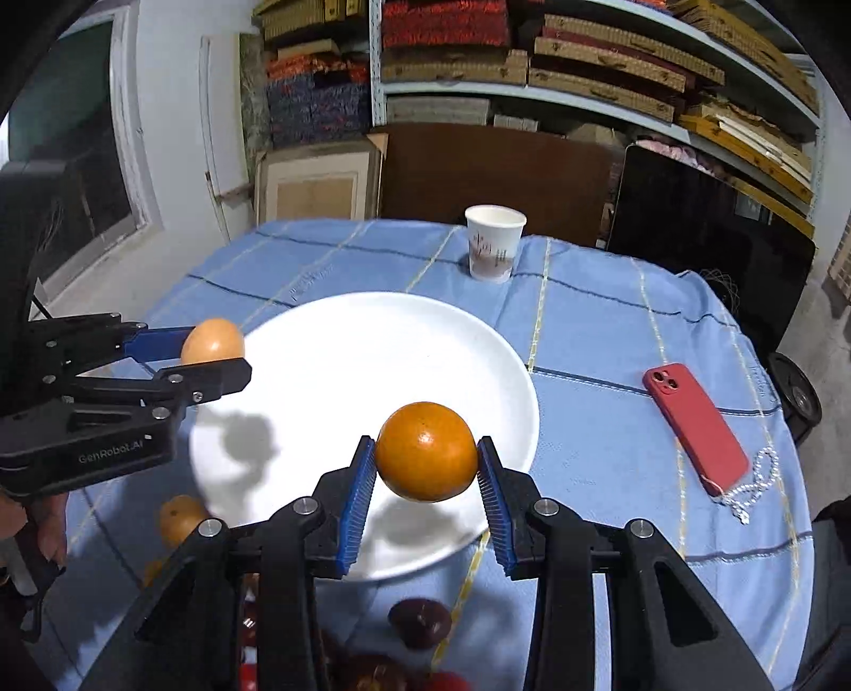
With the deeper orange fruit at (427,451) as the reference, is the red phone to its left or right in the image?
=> Right
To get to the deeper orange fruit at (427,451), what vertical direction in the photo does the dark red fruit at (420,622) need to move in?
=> Up
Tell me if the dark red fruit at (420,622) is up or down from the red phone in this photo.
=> Down
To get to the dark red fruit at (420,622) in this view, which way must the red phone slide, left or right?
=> Left
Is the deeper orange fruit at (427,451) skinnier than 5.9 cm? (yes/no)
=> Yes
